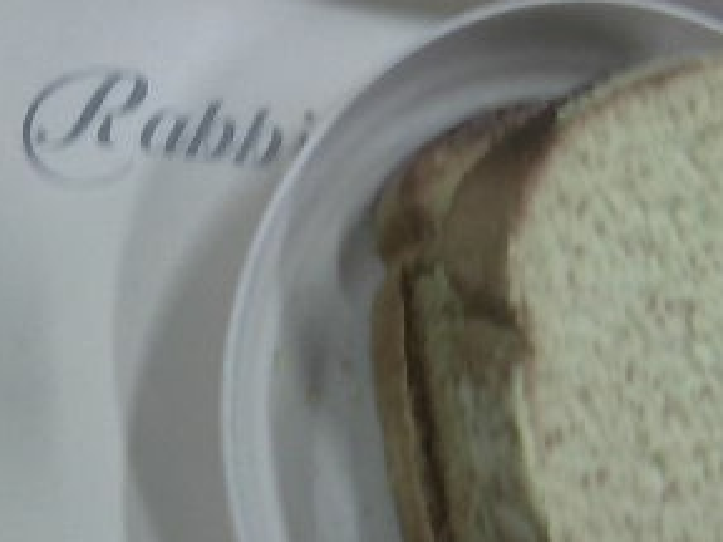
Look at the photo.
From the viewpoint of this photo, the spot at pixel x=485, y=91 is 0.293m away.
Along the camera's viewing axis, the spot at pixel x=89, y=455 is 0.255m out.
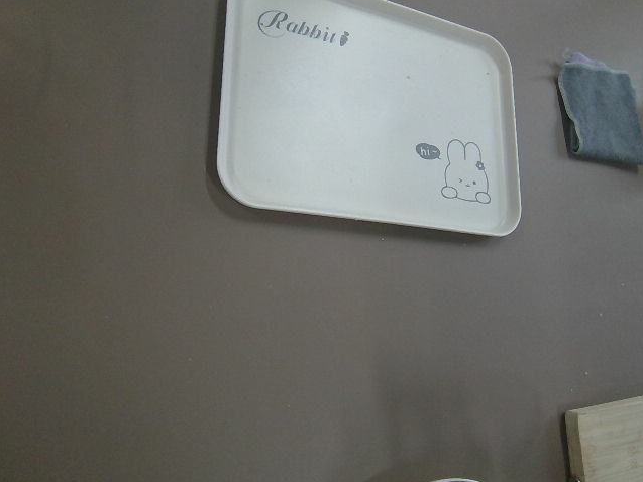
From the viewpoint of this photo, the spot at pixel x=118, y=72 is 0.356m away.
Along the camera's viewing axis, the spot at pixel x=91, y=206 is 0.332m out.
